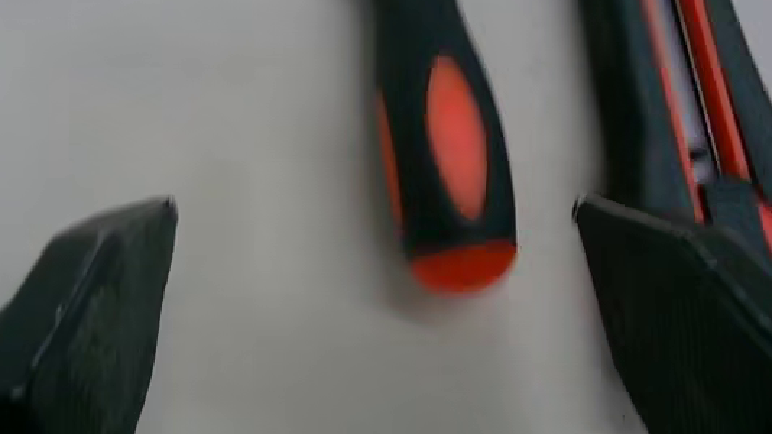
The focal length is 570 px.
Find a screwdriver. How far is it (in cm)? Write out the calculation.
Location: (441, 136)
Edge pixels: (378, 97), (486, 79)
Size in pixels = √((486 - 378)² + (97 - 79)²) = 109 px
True size ≈ 2.5 cm
Distance from the camera = focal length · true size / size in pixels = 570 · 2.5 / 109 = 13.1 cm
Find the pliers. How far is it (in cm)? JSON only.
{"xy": [691, 233], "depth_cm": 7.1}
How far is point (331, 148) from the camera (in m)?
0.140
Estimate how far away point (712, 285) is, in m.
0.064
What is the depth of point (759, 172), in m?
0.132
